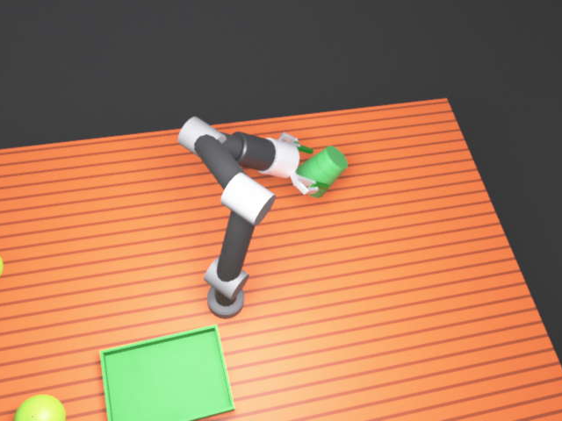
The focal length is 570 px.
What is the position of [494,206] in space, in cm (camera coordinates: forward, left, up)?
(202.3, -76.5, 1.4)

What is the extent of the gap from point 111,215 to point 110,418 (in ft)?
1.35

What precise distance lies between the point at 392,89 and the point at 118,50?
1.07 m

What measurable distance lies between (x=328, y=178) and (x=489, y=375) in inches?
19.66

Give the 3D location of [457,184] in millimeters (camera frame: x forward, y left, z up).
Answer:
(1307, -407, 60)

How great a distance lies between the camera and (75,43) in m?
2.18

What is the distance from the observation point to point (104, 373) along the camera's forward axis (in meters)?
1.01

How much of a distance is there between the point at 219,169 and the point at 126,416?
1.591ft

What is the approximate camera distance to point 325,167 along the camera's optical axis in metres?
1.13

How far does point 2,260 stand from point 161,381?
385 mm

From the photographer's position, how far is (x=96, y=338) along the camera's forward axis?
1.07 meters

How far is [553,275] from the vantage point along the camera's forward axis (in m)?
1.92

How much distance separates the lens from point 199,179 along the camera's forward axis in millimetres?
1247

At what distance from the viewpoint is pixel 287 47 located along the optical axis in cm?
227.7

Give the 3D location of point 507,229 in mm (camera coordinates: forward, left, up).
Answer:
(1984, -794, -66)

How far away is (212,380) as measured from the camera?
3.443 feet

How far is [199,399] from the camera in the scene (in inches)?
40.61

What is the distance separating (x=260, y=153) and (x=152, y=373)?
0.45 metres
